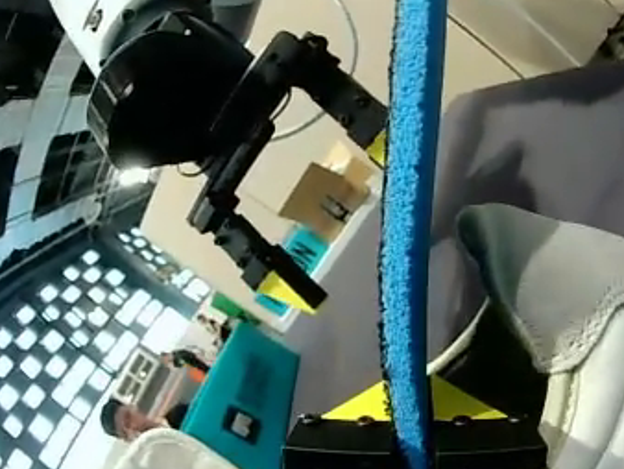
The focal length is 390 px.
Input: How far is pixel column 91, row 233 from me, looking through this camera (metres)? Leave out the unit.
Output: 7.44
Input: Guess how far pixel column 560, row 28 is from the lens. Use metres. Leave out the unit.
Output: 1.66
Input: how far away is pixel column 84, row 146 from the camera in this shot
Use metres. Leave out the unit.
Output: 6.33
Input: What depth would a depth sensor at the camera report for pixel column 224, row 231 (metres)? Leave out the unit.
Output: 0.24
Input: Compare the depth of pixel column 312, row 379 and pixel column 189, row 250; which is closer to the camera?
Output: pixel column 312, row 379
